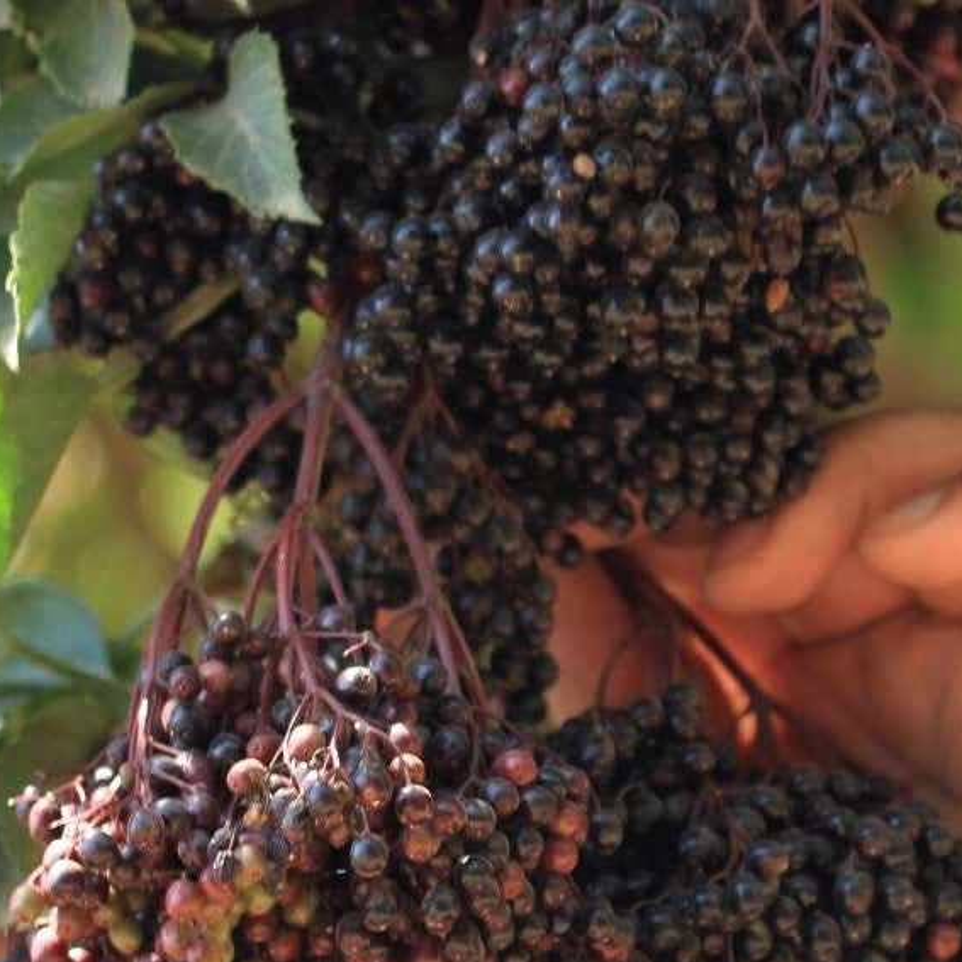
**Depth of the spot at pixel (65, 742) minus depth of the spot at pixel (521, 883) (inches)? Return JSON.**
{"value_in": 3.2}

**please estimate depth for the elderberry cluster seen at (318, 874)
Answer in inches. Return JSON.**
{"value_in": 14.5}

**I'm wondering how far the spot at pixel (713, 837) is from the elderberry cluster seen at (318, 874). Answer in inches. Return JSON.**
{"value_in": 2.7}

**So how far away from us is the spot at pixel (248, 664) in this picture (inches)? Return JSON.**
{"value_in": 15.0}

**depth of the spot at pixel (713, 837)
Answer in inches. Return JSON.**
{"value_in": 16.1}

